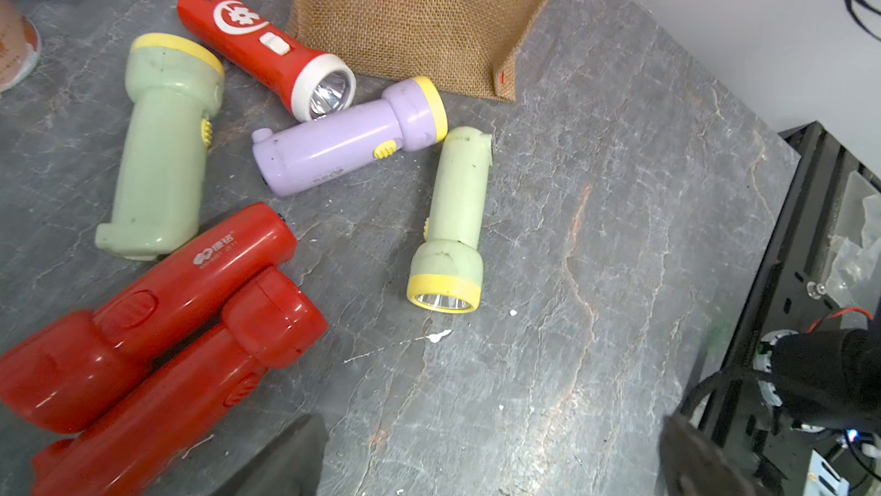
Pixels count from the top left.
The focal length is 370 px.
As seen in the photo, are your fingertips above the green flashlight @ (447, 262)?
No.
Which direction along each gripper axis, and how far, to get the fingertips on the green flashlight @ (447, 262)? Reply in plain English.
Go 27 mm left, 31 mm down and 121 mm forward.
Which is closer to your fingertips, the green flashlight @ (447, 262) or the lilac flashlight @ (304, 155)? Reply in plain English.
Pretty sure it's the green flashlight.
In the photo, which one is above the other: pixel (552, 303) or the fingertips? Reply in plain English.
In the photo, pixel (552, 303) is above the fingertips.
